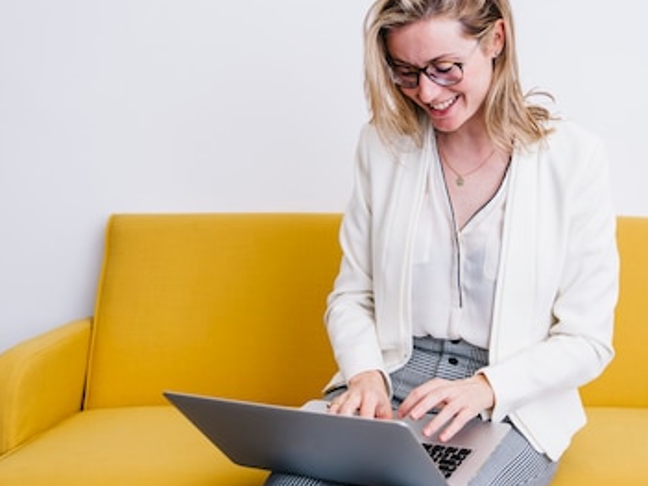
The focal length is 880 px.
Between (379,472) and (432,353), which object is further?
(432,353)

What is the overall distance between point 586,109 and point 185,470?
126cm

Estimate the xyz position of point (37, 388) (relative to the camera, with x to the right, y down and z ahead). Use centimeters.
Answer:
(-55, 28, 179)

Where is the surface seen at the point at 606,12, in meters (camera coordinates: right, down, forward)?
(0.69, -0.57, 2.09)

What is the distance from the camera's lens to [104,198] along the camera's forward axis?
2.25 m

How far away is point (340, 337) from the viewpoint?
153 cm

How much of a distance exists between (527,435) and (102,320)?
1.10 meters

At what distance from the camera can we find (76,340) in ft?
6.58

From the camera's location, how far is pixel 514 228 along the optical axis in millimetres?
1453

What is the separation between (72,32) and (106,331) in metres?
0.74

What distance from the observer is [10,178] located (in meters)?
2.27

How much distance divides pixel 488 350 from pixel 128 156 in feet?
3.79

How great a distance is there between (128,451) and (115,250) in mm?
625

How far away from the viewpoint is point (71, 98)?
2.23 meters

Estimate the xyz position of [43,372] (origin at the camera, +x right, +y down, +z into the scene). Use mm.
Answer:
(-549, 253, 1812)

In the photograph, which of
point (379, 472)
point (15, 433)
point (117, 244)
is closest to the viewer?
point (379, 472)

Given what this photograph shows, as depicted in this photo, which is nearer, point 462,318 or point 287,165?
point 462,318

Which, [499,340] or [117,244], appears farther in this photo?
[117,244]

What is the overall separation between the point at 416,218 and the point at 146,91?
0.97 m

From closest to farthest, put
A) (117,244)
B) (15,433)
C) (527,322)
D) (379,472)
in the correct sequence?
(379,472) → (527,322) → (15,433) → (117,244)

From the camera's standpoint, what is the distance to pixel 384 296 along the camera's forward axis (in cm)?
153

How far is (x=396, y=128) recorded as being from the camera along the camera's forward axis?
1.57 meters

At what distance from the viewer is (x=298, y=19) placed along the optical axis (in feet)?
7.08
